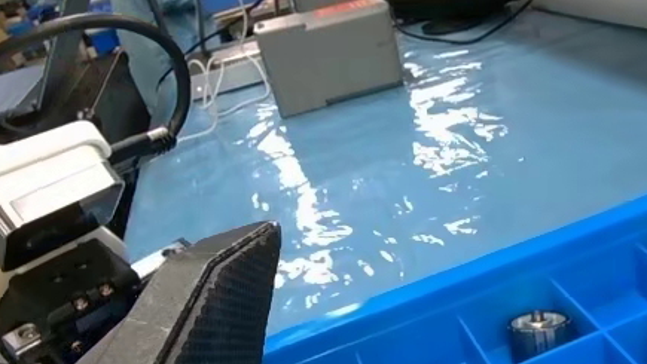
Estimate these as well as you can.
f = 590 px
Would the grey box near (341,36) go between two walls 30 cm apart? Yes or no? Yes.
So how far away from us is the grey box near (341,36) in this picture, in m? The depth is 0.760 m.
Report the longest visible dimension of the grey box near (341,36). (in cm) That's around 17.2 cm.
